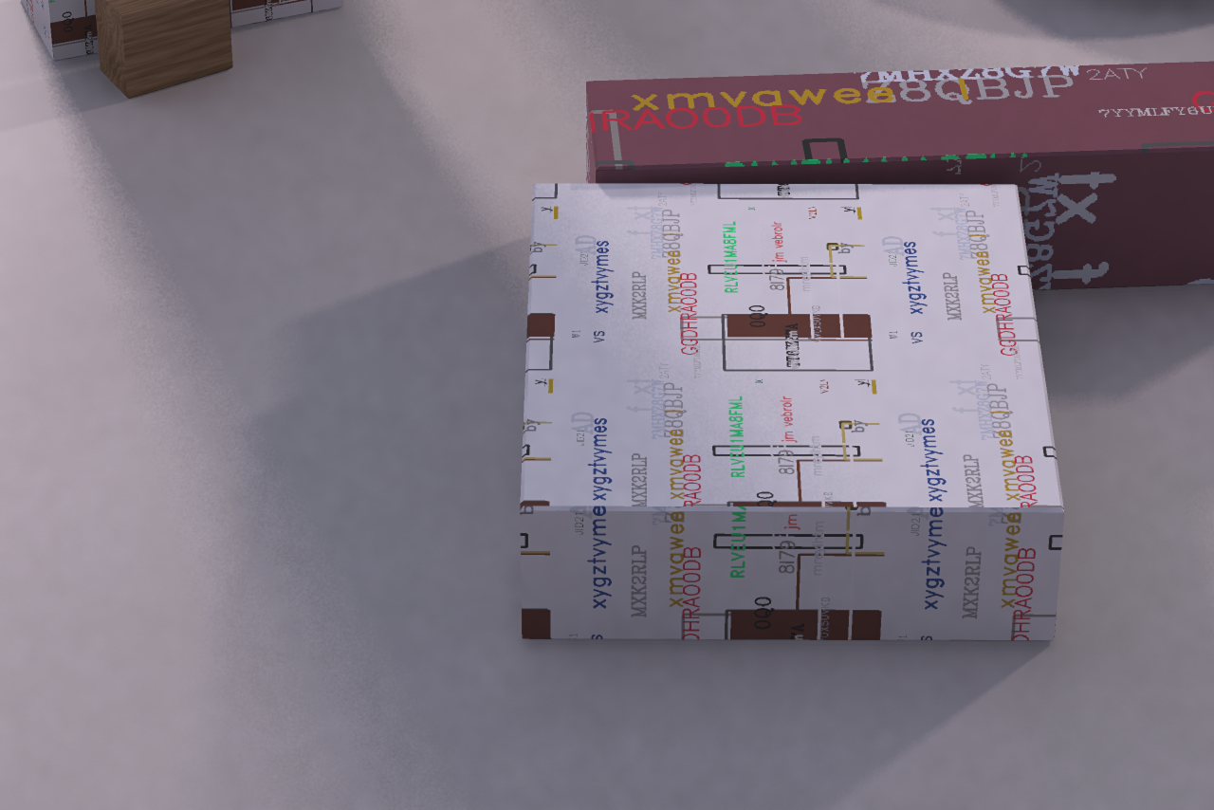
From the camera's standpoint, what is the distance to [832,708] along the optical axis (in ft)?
3.093

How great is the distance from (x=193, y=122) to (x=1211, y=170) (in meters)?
0.292

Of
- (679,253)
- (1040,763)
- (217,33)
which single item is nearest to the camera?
(1040,763)

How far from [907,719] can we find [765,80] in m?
0.223

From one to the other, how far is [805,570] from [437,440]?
4.86 inches

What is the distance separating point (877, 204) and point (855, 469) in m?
0.117

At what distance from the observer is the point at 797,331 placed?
1.000 m

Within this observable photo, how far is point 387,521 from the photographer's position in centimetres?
100.2

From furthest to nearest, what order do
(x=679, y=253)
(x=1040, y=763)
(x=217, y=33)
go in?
1. (x=217, y=33)
2. (x=679, y=253)
3. (x=1040, y=763)

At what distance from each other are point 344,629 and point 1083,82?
0.876ft

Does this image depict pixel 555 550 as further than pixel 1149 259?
No

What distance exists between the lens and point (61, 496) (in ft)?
3.315

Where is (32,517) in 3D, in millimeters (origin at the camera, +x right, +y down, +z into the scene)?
(-142, 28, 1003)

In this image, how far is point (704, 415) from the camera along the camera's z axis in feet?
3.185

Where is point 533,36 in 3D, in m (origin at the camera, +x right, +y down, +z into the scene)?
(-0.022, -0.109, 1.197)

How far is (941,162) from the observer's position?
106.0cm

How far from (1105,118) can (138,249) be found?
263 mm

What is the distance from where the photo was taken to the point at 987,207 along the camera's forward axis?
3.434ft

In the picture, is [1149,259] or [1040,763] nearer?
[1040,763]

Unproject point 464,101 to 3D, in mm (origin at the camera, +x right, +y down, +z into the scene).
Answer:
(-41, -87, 1167)

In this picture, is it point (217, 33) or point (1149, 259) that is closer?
point (1149, 259)

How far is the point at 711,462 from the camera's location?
0.955m

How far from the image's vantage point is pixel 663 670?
3.131ft
